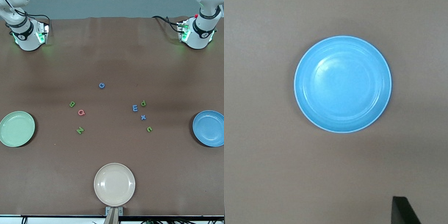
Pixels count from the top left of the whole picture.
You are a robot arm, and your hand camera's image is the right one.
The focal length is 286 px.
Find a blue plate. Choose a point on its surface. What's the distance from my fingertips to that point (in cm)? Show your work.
Where the fingertips would meet: pixel (307, 213), depth ≈ 16.4 cm
Blue plate: pixel (341, 84), depth ≈ 60.5 cm
Ahead = object depth − fingertip depth = 60.5 − 16.4 = 44.1 cm
Right of the fingertips ≈ 4.5 cm
Down from the fingertips ≈ -10.7 cm
Total distance = √(ahead² + right² + down²) = √(44.1² + 4.5² + (-10.7)²) = 45.6 cm
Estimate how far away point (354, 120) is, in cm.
60.8
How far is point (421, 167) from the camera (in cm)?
63.4
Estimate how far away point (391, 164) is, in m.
0.633
